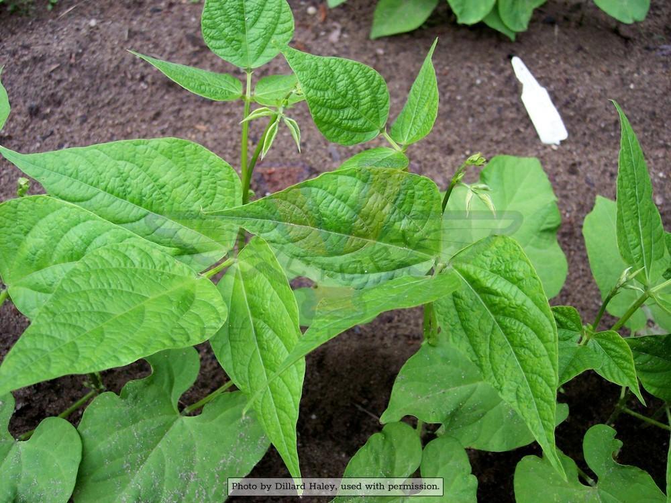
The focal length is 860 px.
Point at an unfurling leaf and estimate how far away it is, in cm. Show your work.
Pixel: (262, 342)
Endpoints: (246, 246), (294, 477)
Size in the image = √((294 − 246)² + (477 − 246)²) = 236 px
True size ≈ 10.2 cm
Depth = focal length × true size / size in the image = 860 × 10.2 / 236 = 37.2 cm
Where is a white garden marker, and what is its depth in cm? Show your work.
Pixel: (539, 106)
Endpoints: (514, 56), (558, 144)
Size in the image = √((558 − 514)² + (144 − 56)²) = 98 px
True size ≈ 5.6 cm
Depth = focal length × true size / size in the image = 860 × 5.6 / 98 = 49.1 cm
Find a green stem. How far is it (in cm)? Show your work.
Pixel: (245, 140)
Endpoints: (243, 203), (248, 70)
Size in the image = √((248 − 243)² + (203 − 70)²) = 133 px
True size ≈ 6.6 cm
Depth = focal length × true size / size in the image = 860 × 6.6 / 133 = 42.7 cm
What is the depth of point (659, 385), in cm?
41.1
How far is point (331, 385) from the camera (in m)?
0.51
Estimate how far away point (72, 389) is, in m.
0.49
